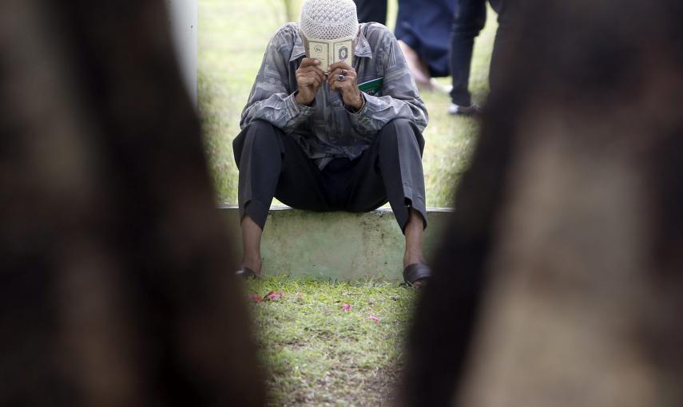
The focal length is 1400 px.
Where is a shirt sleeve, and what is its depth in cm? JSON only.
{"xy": [275, 88], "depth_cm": 435.4}
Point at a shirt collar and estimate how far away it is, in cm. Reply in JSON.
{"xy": [357, 53], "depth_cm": 437.3}
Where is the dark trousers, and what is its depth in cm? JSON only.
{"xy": [336, 179], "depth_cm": 437.0}
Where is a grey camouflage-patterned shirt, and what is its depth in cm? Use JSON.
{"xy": [329, 105], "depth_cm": 436.7}
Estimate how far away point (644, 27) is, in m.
2.031
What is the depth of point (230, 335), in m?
2.085
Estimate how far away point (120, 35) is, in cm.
202.6
